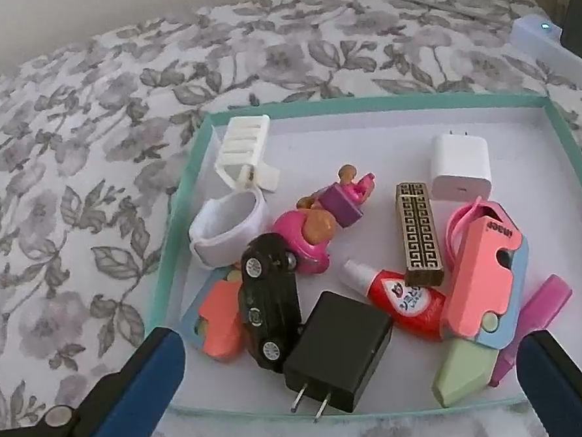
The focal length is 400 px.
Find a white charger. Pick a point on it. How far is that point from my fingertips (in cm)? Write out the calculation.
Where the fingertips would meet: pixel (350, 323), depth ~ 12.9 cm
White charger: pixel (461, 176), depth ~ 26.1 cm
Forward = object depth - fingertip depth = 26.1 - 12.9 = 13.2 cm
Right of the fingertips ~ 7.5 cm
Down from the fingertips ~ -6.1 cm
Straight-line distance = sqrt(forward**2 + right**2 + down**2) = sqrt(13.2**2 + 7.5**2 + (-6.1)**2) = 16.4 cm
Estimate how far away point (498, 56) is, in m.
0.396
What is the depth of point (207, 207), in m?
0.255
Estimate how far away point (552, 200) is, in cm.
27.5
